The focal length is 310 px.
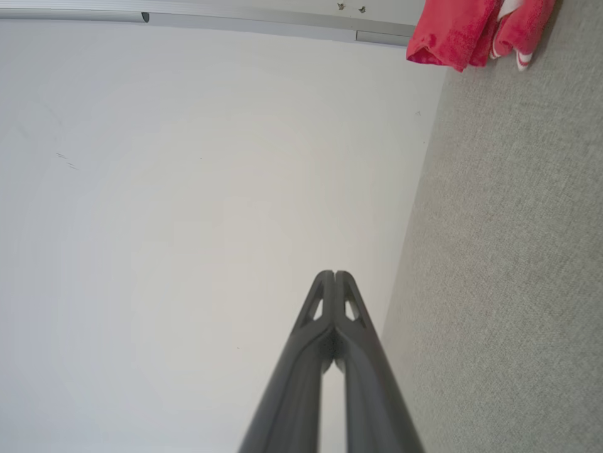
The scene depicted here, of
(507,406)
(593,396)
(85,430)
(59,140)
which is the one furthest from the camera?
(85,430)

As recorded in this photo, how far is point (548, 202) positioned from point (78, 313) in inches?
30.64

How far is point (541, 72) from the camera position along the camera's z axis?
0.162 metres

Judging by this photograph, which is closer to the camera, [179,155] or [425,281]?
[425,281]

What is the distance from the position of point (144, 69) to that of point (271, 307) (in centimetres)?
48.3

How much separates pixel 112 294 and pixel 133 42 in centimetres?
45.1

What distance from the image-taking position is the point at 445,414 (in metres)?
0.247

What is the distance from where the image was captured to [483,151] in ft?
0.710

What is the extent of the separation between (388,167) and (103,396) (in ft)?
2.631

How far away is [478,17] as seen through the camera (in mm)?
186

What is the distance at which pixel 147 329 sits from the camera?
67.0 centimetres

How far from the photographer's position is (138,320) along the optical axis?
662mm

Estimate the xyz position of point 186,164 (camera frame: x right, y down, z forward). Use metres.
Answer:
(-0.195, -0.106, 0.553)

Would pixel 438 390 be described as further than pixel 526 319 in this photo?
Yes

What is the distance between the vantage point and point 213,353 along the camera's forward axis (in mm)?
699

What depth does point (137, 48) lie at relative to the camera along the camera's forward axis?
491 mm

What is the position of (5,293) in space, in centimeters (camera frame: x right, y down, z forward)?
(-57.5, 13.0, 63.8)

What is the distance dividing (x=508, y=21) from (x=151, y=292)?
67.6 cm

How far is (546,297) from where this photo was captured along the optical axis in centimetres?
15.0

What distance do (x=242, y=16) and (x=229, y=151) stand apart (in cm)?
21.5

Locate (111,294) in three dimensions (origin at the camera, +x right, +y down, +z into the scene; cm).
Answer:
(-36.8, 13.3, 63.6)

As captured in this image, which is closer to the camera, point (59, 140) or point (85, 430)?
point (59, 140)

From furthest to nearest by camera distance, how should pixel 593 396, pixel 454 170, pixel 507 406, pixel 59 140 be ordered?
pixel 59 140
pixel 454 170
pixel 507 406
pixel 593 396
